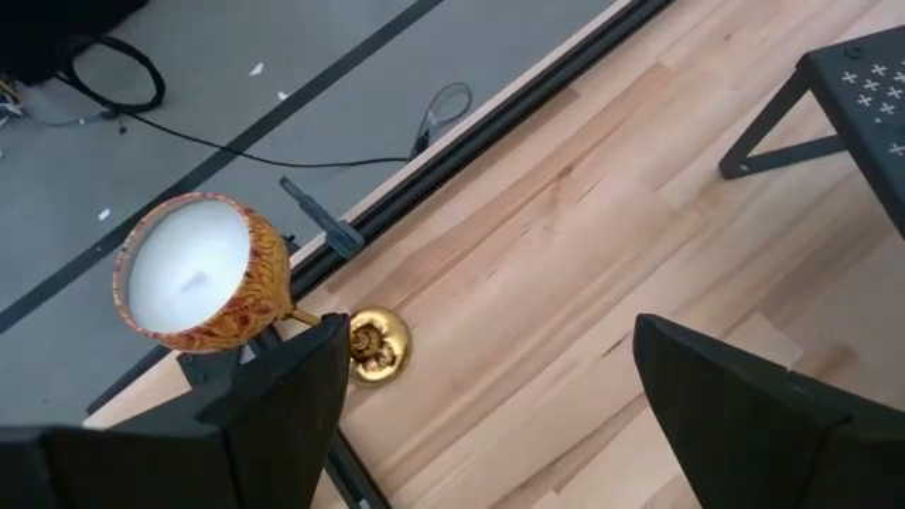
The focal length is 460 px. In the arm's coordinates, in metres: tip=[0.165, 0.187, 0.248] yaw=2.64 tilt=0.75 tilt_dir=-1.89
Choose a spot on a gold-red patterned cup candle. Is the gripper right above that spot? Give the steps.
Gold-red patterned cup candle: at (202, 273)
Where the gripper would land: (528, 410)
Error right in the image ≈ -0.116 m
Error up in the image ≈ 0.037 m
Image right, in the arm's axes = (cos(yaw), sin(yaw)) = (cos(2.64), sin(2.64)) = (-0.877, 0.481)
Image up, in the arm's axes = (-sin(yaw), cos(yaw)) = (-0.481, -0.877)
Move = error right × image right + error up × image up = -0.116 × (-0.877, 0.481) + 0.037 × (-0.481, -0.877) = (0.084, -0.088) m
Goal = tip + move = (0.165, 0.187) + (0.084, -0.088) = (0.249, 0.099) m
Length of the move = √(0.084² + (-0.088)²) = 0.122 m
Lined up (within 0.02 m)? 0.122 ≥ 0.02, so no
